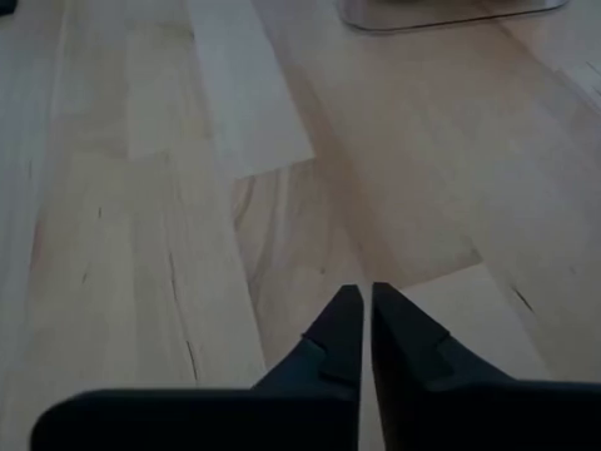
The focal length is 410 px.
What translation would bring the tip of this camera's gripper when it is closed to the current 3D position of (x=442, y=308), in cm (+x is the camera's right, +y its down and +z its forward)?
(3.7, 1.2, 4.0)

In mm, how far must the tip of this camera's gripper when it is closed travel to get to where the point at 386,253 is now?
60

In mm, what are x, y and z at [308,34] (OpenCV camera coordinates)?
(6, -122, 261)

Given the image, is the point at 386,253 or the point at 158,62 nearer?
the point at 386,253

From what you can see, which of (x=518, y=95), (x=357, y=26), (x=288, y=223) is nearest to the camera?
(x=288, y=223)

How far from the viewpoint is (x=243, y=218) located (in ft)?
0.607

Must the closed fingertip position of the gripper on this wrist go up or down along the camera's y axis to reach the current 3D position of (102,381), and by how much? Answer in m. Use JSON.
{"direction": "down", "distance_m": 0.038}

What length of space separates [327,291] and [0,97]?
0.827 ft

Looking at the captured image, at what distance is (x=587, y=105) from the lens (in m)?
0.194

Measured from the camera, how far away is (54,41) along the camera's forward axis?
0.975 ft

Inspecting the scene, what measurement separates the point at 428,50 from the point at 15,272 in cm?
24.2

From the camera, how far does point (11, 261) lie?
190mm

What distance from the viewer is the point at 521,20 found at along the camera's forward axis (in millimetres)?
241

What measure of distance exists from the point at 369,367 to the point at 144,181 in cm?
14.3

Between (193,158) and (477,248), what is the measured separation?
0.468 ft

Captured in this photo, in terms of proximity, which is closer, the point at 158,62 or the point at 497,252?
the point at 497,252

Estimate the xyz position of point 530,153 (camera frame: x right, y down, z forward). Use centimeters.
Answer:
(10.7, -3.3, 18.3)

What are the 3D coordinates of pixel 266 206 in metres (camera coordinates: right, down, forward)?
(-0.015, -0.009, 0.187)

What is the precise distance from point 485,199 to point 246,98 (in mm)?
140

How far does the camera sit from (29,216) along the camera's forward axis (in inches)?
8.05

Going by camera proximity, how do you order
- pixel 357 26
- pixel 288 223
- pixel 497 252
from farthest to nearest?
pixel 357 26 → pixel 288 223 → pixel 497 252

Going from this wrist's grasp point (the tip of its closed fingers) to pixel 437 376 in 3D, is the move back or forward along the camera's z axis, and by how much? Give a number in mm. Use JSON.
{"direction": "back", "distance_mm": 50}

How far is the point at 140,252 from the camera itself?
18.2 centimetres

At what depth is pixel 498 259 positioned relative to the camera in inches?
6.13

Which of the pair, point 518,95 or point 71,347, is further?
point 518,95

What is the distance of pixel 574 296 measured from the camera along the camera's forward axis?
0.143 meters

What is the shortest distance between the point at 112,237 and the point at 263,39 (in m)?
0.159
